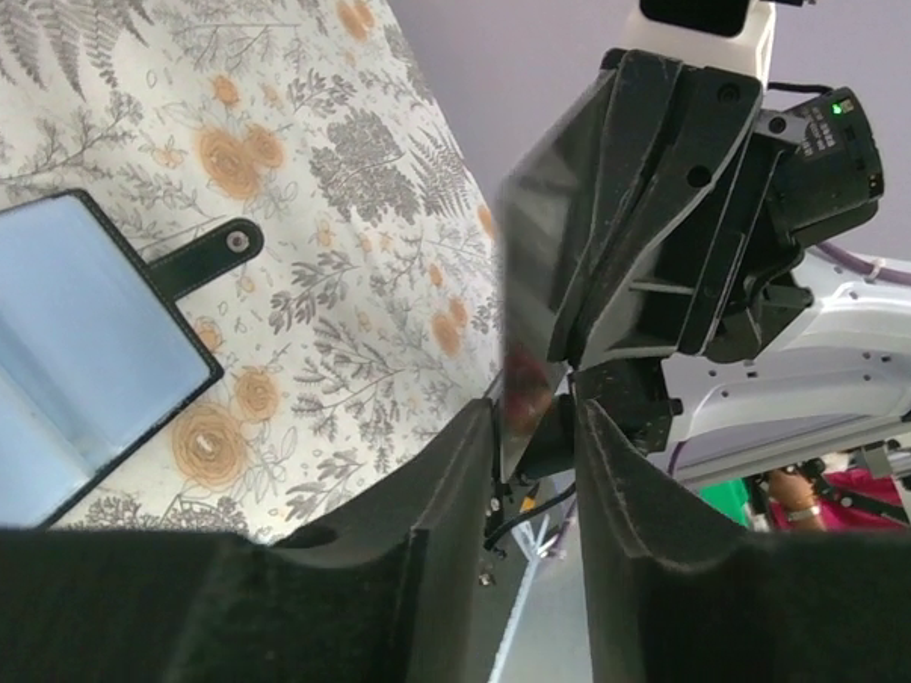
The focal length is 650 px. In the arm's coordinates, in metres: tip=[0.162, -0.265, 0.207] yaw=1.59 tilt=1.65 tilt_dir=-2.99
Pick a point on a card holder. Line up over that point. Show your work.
Card holder: at (56, 358)
Going straight down, the gripper lands at: (29, 610)
Offset right in the picture ≈ -0.045 m (measured in the arm's xy plane; from this camera angle, the point appears right of the landing spot)
Offset up in the picture ≈ 0.075 m
Picture right, in the arm's axes = (cos(yaw), sin(yaw)) = (cos(1.59), sin(1.59)) = (-0.019, 1.000)
Picture up, in the arm's axes = (-sin(yaw), cos(yaw)) = (-1.000, -0.019)
Move = offset right * picture right + offset up * picture up = -0.045 * (-0.019, 1.000) + 0.075 * (-1.000, -0.019) = (-0.074, -0.046) m
Goal = tip + move = (0.162, -0.265) + (-0.074, -0.046) = (0.088, -0.311) m
Distance to move = sqrt((-0.074)^2 + (-0.046)^2) = 0.087 m
Already lined up (within 0.02 m)? 0.087 >= 0.02, so no
